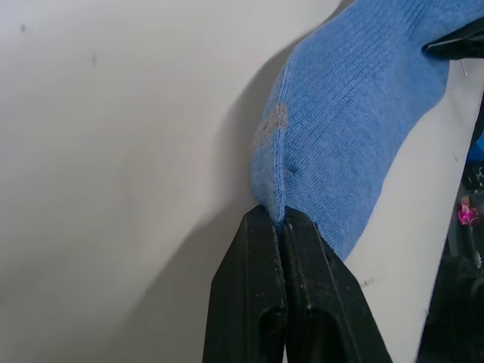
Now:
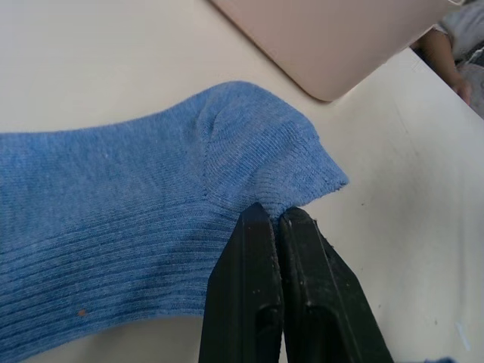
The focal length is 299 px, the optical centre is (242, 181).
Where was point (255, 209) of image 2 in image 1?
on the gripper
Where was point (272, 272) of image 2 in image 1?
on the gripper
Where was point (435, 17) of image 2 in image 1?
out of view
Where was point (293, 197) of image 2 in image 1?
moved
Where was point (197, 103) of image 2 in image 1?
out of view
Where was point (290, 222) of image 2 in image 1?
on the gripper
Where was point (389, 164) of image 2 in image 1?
out of view
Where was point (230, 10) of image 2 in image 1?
out of view
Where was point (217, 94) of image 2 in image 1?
out of view
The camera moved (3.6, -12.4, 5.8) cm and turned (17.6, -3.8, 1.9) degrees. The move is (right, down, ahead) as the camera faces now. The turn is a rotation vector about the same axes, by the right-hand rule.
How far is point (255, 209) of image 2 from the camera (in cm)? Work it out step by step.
In image 1: it moves with the camera, so can't triangulate
Depth by eye ≈ 8.6 cm
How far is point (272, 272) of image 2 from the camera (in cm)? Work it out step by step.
In image 1: it moves with the camera, so can't triangulate
Depth by eye ≈ 6.3 cm
